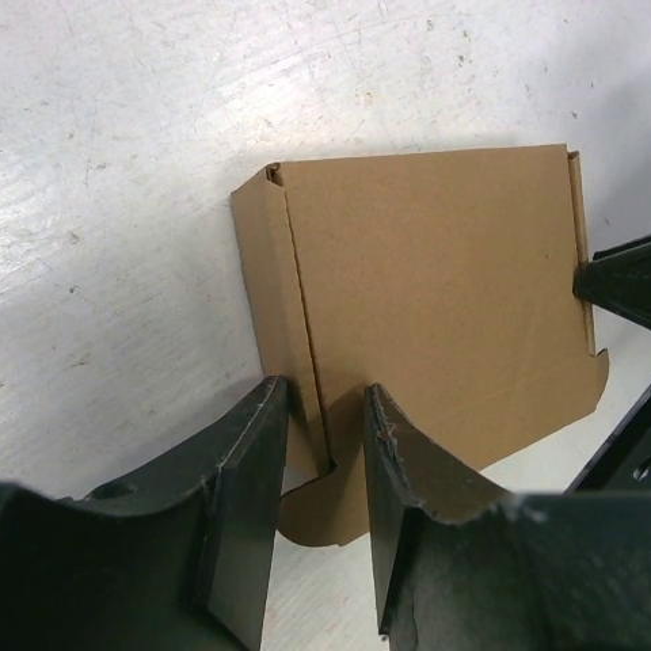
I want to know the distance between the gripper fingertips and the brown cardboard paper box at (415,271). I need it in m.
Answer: 0.04
